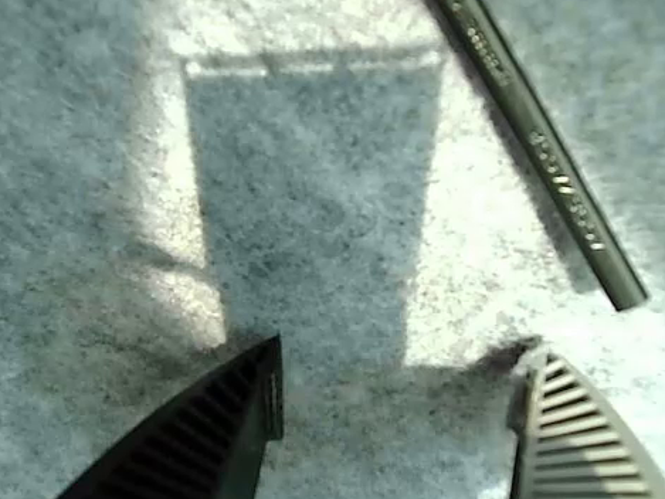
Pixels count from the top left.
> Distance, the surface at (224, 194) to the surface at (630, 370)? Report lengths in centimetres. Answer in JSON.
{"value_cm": 8.0}
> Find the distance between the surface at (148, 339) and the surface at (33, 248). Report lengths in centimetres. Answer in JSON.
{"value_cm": 2.8}
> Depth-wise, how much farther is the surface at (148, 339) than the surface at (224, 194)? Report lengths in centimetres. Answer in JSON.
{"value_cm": 2.3}
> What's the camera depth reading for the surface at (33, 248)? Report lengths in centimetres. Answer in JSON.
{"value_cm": 12.0}
